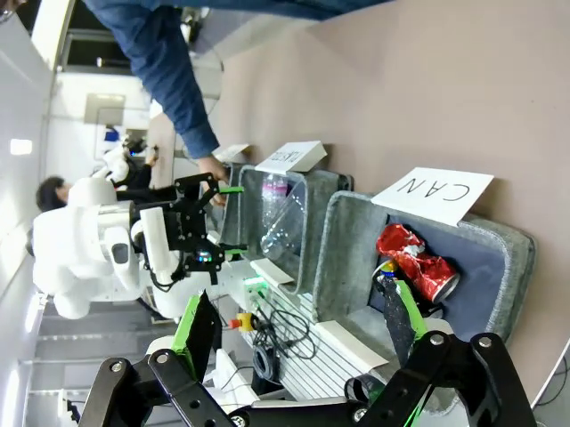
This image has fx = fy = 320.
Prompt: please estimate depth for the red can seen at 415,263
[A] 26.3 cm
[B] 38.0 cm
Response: [B] 38.0 cm

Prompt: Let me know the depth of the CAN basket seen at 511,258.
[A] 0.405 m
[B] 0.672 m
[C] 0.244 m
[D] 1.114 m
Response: [C] 0.244 m

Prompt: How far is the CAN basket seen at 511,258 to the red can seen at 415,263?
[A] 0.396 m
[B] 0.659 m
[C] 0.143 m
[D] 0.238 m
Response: [C] 0.143 m

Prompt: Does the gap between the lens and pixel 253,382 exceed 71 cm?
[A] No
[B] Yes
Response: [B] Yes

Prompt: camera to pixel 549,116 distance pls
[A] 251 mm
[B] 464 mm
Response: [A] 251 mm

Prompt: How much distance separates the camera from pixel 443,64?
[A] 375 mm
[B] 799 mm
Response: [A] 375 mm

